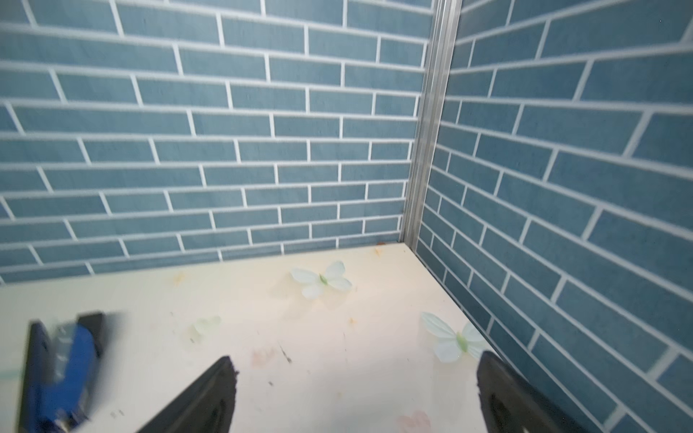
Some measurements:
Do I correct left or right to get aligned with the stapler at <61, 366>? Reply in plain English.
In the photo, the stapler at <61, 366> is found to the left of the gripper.

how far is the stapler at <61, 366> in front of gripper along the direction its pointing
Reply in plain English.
The gripper's remaining advance to be level with the stapler at <61, 366> is 4.2 in.

